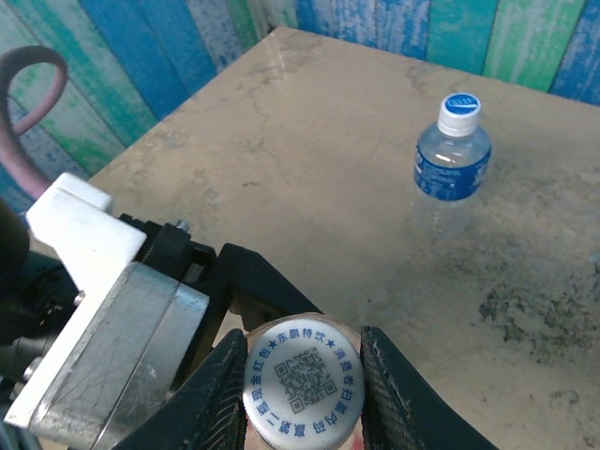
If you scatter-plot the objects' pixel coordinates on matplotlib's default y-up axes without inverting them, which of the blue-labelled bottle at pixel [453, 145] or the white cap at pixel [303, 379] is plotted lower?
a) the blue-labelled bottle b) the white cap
a)
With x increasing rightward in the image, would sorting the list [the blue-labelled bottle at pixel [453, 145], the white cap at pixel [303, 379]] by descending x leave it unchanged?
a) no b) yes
b)
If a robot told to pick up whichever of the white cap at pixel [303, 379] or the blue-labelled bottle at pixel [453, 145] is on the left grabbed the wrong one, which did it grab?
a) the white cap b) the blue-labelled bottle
b)
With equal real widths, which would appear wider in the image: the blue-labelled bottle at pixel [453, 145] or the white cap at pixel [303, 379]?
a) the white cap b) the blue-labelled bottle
a)
